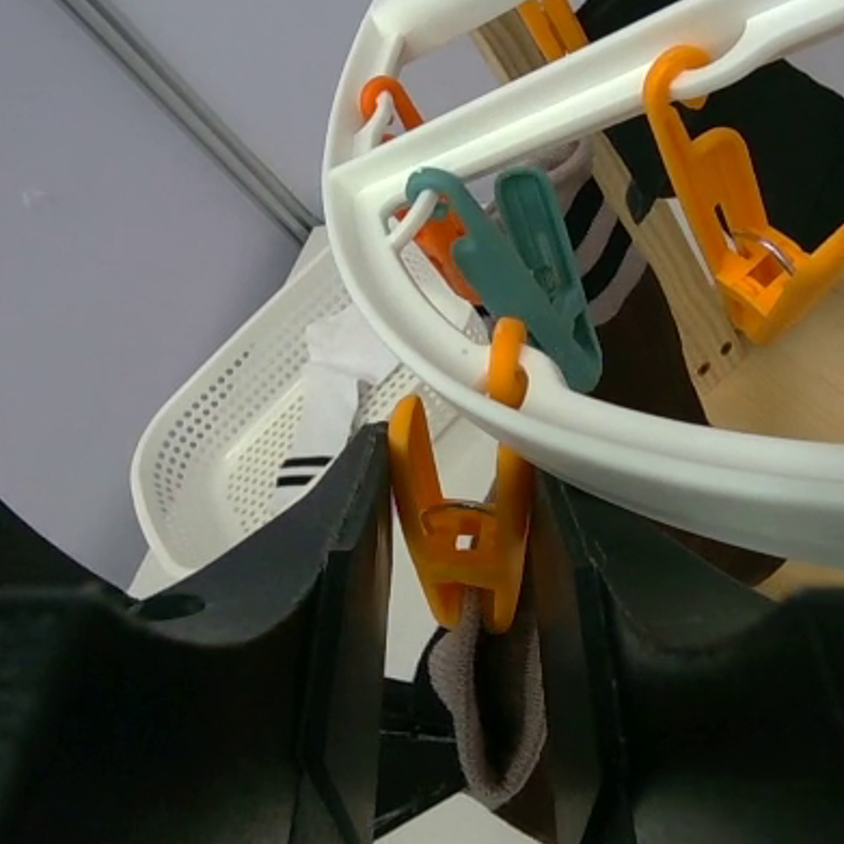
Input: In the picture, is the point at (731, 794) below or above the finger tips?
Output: Below.
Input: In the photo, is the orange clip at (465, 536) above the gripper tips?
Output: No.
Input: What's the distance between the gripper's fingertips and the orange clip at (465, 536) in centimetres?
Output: Approximately 1.5 centimeters.
